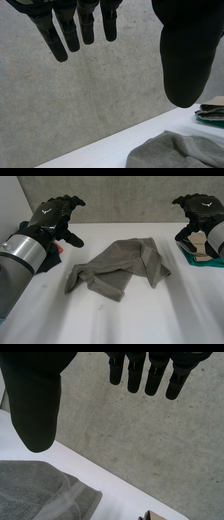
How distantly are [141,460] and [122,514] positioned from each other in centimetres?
27.6

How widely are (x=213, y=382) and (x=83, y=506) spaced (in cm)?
67.1

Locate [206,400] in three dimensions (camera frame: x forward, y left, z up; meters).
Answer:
(0.566, -0.398, 0.143)

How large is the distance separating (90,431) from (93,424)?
40 mm

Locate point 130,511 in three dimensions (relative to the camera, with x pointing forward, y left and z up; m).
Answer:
(0.483, -0.070, -0.270)

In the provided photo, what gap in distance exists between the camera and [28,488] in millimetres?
367

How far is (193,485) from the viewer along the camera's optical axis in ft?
1.992

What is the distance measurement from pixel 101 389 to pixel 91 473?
0.406 m

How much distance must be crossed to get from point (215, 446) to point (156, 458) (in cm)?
24.5

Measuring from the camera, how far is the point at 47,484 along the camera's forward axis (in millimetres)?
392

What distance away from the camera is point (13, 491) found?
34.2 centimetres

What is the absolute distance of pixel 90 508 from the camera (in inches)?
16.14

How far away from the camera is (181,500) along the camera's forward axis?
2.051 feet

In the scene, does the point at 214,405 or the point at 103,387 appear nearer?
the point at 214,405

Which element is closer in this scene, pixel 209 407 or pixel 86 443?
pixel 209 407

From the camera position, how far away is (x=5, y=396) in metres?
0.836

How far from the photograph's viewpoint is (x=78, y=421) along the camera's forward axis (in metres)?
0.729

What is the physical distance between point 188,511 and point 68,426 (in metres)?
0.714

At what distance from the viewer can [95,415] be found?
700mm

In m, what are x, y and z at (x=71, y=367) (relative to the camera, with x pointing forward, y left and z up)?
(0.713, 0.204, 0.351)
